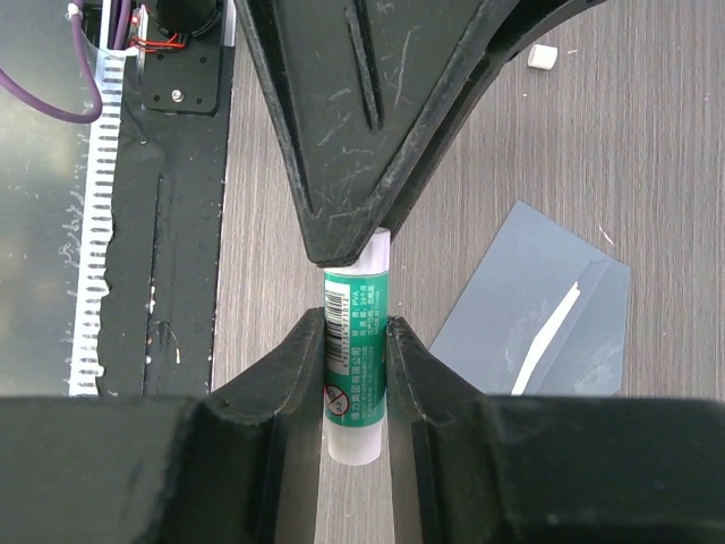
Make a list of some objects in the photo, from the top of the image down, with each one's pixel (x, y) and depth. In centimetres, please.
1. small white cap: [374, 260]; 12.5 cm
2. gray paper envelope: [532, 262]; 42.8 cm
3. small white cap: [349, 445]; 13.7 cm

